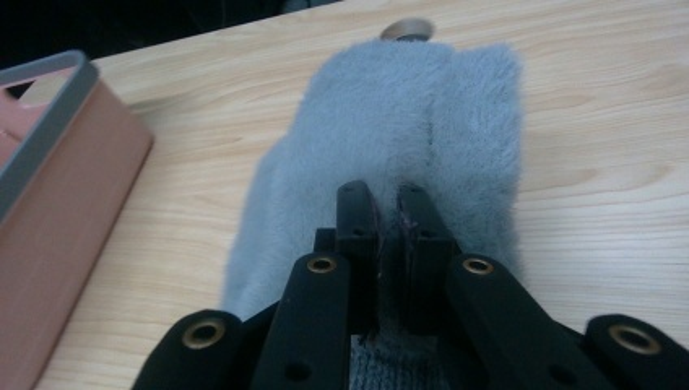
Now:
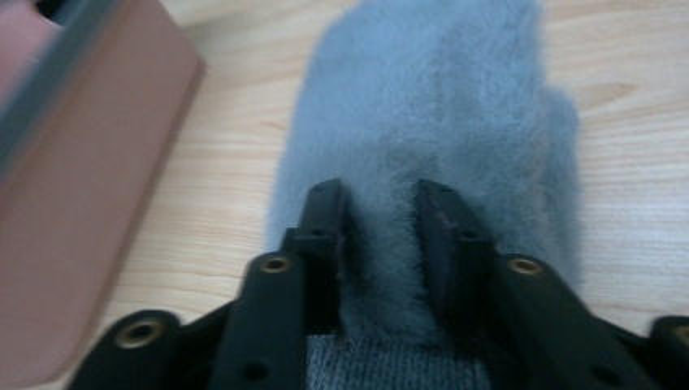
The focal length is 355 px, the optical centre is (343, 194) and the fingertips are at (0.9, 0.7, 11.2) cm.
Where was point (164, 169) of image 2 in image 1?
[112, 233]
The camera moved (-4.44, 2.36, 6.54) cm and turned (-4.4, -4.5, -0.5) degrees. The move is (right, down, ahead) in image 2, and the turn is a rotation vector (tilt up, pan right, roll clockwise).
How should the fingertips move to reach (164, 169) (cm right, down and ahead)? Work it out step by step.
Same point in image 1: (112, 233)
Lens distortion: small
With the camera's turn undone = (112, 233) rotated by (4.4, 4.5, 0.5) degrees = (151, 203)
Shift in y = 203 - 169 = 34 px
Pixels from centre = 203 - 194 = 9 px
Depth = (focal length × move down - pixels from centre × move ahead) / shift = (355 × 2.36 - 9 × 6.54) / 34 = (837.8 - 58.86) / 34 = 778.94 / 34 = 22.9 cm
Right of the camera = (x - centre x) × depth / focal length = (164 - 343) × 22.9 / 355 = -11.5 cm
Down from the camera = (y - centre y) × depth / focal length = (169 - 194) × 22.9 / 355 = -1.6 cm
From the fingertips = (right, down, depth) - fingertips = (-11.5, -1.6, 22.9) - (0.9, 0.7, 11.2) = (-12.4, -2.3, 11.7) cm
Between the fingers? no
